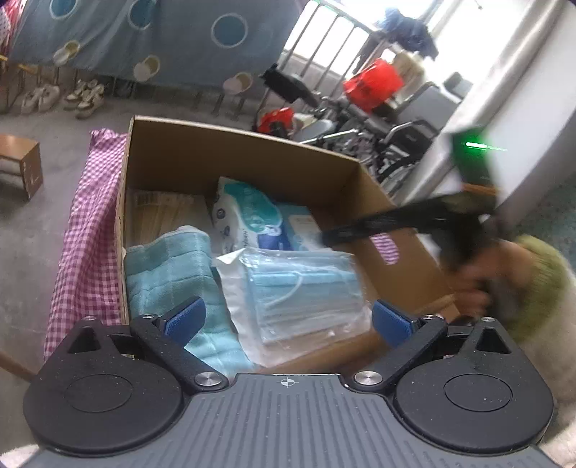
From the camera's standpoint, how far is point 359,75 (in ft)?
3.97

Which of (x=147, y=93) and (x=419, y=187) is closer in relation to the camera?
(x=419, y=187)

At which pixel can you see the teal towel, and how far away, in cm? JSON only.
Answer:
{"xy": [169, 266], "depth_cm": 23.1}

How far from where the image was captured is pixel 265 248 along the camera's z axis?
308 millimetres

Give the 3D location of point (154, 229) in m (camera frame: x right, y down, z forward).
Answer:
(-0.150, -0.009, 0.276)

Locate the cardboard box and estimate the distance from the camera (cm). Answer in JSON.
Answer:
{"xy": [230, 151], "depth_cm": 32.4}

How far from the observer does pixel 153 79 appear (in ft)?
4.01

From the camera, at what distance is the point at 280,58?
141.6 centimetres

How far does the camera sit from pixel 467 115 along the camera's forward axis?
2.824 feet

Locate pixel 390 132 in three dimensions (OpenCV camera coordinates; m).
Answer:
(0.462, -0.485, 1.114)

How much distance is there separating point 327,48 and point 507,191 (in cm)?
137.6

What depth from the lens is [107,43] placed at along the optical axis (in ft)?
3.00

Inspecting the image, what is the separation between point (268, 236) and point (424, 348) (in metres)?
0.26

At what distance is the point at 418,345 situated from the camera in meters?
0.07

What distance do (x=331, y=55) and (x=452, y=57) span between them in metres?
0.90

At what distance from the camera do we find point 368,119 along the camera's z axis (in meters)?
1.18

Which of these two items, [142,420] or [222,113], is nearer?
[142,420]

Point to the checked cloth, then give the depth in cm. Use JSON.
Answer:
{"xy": [86, 230], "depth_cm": 21.3}

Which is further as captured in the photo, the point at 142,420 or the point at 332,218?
the point at 332,218

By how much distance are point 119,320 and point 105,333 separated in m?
0.17
